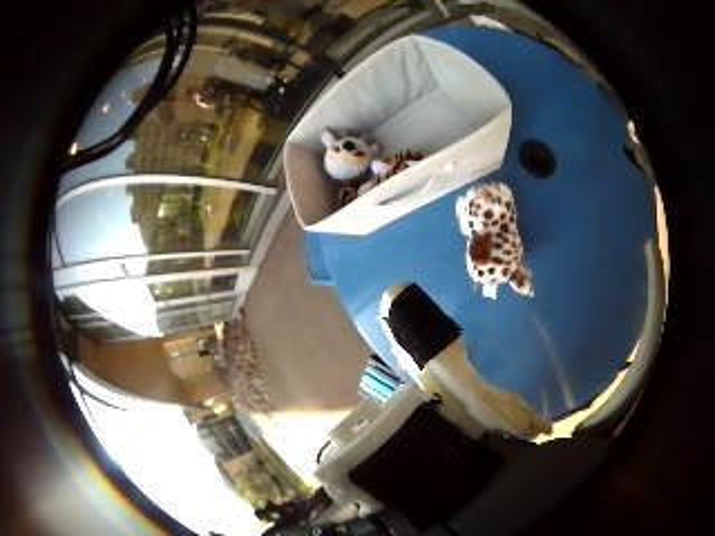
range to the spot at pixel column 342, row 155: 27.7 centimetres
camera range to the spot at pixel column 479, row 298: 25.4 centimetres
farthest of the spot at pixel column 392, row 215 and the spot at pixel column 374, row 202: the spot at pixel column 392, row 215
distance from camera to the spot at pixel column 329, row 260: 47.1 centimetres
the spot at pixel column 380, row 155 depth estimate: 33.3 centimetres
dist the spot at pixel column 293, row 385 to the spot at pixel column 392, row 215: 304.8 centimetres
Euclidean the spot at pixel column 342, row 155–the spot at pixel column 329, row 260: 27.5 centimetres
